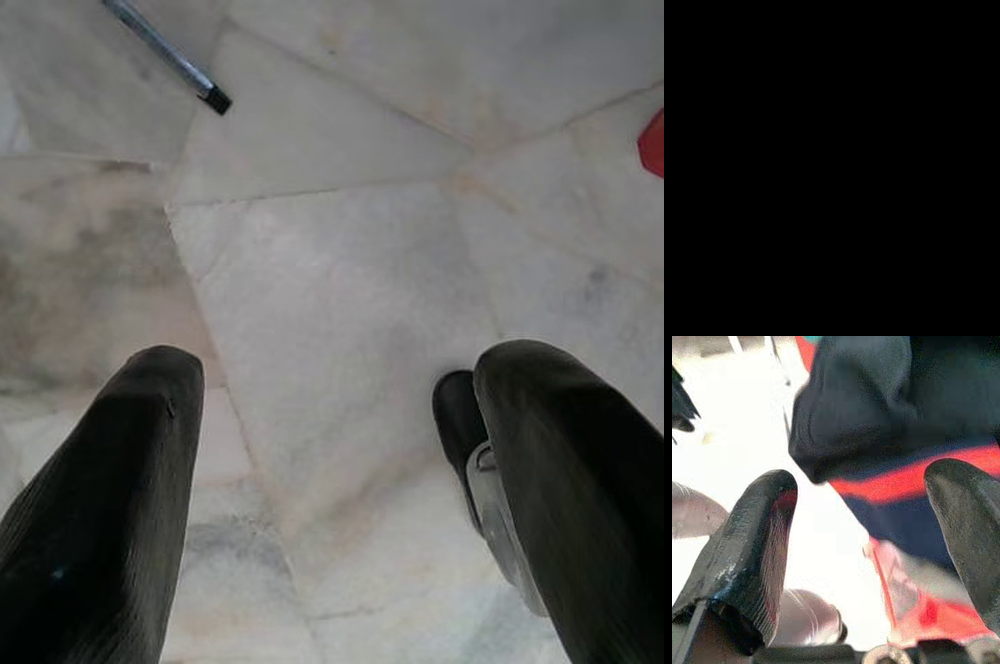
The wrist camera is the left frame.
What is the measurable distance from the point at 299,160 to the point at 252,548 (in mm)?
462

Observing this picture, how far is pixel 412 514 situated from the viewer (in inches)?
25.42

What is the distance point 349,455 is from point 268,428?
9.9 cm

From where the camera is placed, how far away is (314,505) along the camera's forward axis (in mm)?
658

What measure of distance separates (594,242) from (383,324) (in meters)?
0.243

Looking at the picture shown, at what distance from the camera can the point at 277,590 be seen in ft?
2.177

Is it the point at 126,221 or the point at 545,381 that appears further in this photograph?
the point at 126,221

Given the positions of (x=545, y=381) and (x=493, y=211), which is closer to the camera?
(x=545, y=381)

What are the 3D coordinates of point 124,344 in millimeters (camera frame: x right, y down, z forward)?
(-254, 14, 682)

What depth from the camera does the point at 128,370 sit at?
88 mm

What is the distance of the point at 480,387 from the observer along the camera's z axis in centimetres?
10.4

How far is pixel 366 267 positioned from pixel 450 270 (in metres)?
0.093

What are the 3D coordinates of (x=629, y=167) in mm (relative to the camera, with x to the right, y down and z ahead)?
(319, -177, 622)

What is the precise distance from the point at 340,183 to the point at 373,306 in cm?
14.7

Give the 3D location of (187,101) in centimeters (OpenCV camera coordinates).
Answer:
(-17.4, -27.8, 67.1)

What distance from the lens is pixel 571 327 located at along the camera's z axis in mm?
630

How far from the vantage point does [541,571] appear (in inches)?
3.16

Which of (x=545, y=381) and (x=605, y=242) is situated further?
(x=605, y=242)

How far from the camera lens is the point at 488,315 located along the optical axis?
638 millimetres

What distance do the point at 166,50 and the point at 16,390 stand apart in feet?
1.491

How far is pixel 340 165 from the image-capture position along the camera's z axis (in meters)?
0.652
